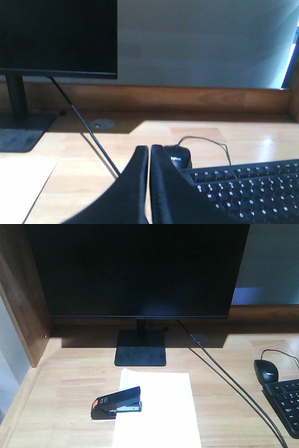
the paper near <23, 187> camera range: 39.4 centimetres
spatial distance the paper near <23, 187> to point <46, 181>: 3.6 centimetres
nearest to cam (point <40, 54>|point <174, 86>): Point <40, 54>
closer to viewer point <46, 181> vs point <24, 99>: Point <46, 181>
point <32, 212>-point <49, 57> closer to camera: Point <32, 212>
